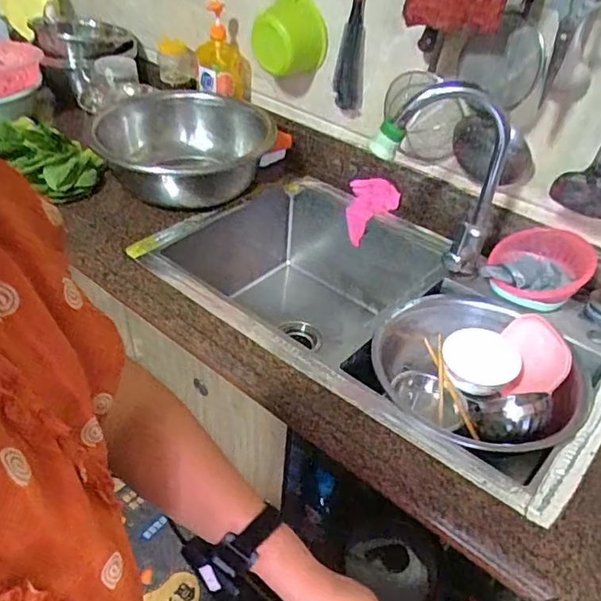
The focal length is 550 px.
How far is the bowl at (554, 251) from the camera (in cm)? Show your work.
Edges: (486, 262), (598, 262)
Real span: about 20.0 cm
Span in pixels = 598 - 486 = 112 px
Distance = focal length * real span / span in pixels = 550 * 20.0 / 112 = 98.2 cm
